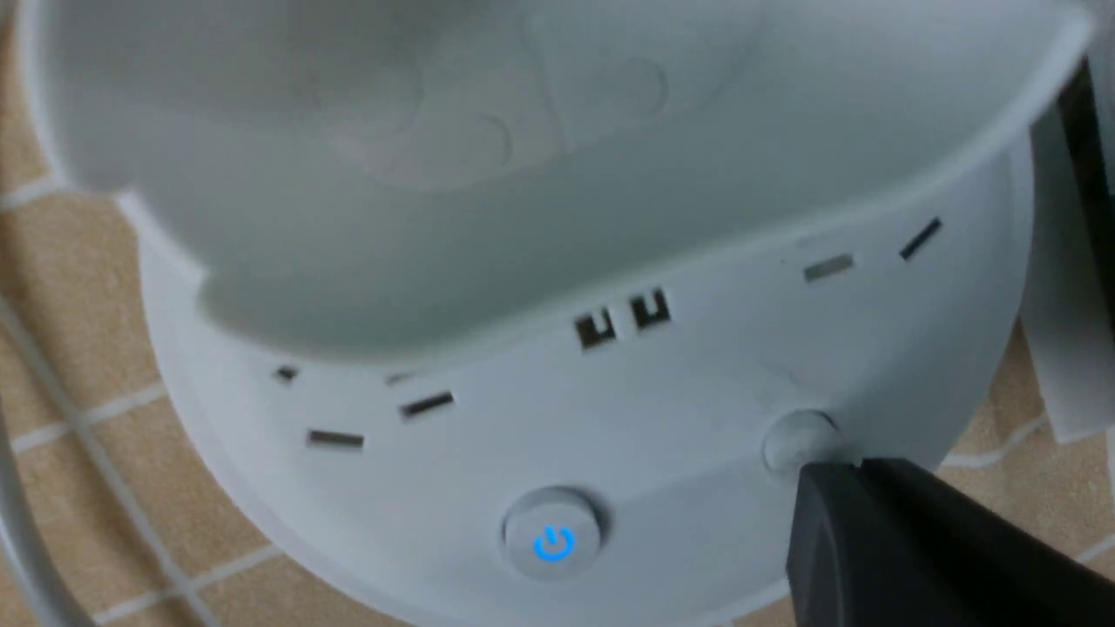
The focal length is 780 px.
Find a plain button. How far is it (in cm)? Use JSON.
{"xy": [794, 438], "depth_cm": 12.5}
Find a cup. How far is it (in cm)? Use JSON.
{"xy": [523, 175], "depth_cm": 10.6}
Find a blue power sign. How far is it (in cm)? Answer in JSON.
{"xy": [554, 535], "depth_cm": 12.1}
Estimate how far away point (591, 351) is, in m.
0.115
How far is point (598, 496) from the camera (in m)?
0.123
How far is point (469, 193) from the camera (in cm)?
10.2
